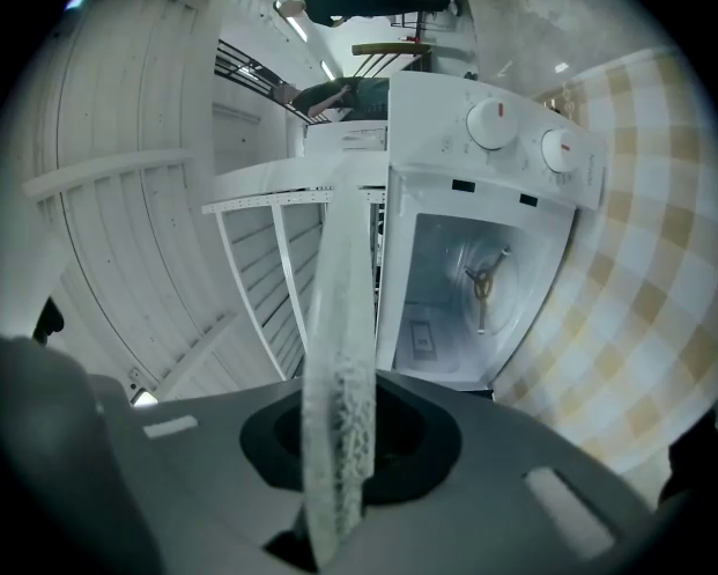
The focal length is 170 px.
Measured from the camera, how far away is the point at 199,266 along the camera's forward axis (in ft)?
5.024

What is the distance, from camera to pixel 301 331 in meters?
1.175

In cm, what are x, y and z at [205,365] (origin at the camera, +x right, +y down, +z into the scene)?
(-186.6, 94.7, 161.8)

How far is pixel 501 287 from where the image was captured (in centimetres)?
26.1

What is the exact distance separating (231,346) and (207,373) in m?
0.503

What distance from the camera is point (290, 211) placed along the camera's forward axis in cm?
87.3

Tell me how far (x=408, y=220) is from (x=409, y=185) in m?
0.035

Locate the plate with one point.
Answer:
[339, 339]

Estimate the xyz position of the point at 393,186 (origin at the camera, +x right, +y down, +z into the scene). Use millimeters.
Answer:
(34, -99, 156)

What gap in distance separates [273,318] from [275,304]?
12.7 centimetres

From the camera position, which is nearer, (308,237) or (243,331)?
(308,237)

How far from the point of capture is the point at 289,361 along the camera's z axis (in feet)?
5.876

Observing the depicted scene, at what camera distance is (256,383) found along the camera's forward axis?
2.562m

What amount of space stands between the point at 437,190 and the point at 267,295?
4.896 ft

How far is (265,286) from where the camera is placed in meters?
1.328

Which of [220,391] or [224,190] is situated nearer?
[224,190]

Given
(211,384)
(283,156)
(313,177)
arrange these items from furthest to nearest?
(283,156) → (211,384) → (313,177)

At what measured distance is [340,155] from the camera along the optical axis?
92.1cm
